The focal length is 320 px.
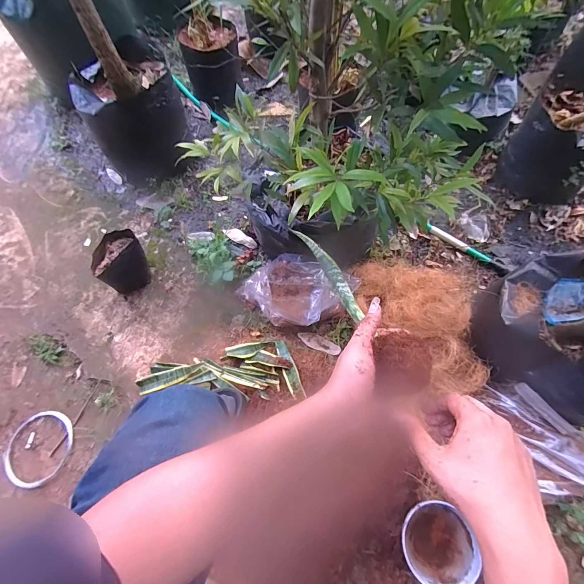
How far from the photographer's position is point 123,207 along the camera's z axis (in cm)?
113.0

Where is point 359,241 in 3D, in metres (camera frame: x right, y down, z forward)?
(0.188, -0.140, 0.891)

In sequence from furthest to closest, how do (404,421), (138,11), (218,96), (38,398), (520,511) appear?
(138,11)
(218,96)
(38,398)
(404,421)
(520,511)

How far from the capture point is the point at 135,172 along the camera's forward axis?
46.36 inches

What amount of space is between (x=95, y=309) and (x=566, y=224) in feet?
4.812

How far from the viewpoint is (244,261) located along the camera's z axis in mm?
988

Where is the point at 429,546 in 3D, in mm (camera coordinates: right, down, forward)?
(269, 499, 626)

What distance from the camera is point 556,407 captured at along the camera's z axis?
58.6 cm

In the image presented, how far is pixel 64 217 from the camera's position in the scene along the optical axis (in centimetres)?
109.0

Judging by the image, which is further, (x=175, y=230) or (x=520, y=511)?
(x=175, y=230)

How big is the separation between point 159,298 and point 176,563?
2.563ft

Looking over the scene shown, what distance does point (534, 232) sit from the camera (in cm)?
101.8

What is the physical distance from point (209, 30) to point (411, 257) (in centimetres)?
113.0

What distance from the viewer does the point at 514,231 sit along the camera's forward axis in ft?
3.372

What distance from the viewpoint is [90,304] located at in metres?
0.940

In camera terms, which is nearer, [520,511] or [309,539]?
[520,511]

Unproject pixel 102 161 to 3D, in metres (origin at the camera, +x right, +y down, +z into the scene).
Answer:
(-0.730, -0.505, 1.231)

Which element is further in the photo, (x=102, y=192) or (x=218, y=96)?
(x=218, y=96)

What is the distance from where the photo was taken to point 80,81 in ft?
3.296

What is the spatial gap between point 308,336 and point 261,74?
1.178 m

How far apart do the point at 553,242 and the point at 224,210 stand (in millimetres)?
1065

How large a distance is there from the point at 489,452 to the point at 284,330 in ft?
2.137

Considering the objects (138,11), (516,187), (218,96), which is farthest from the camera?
(138,11)
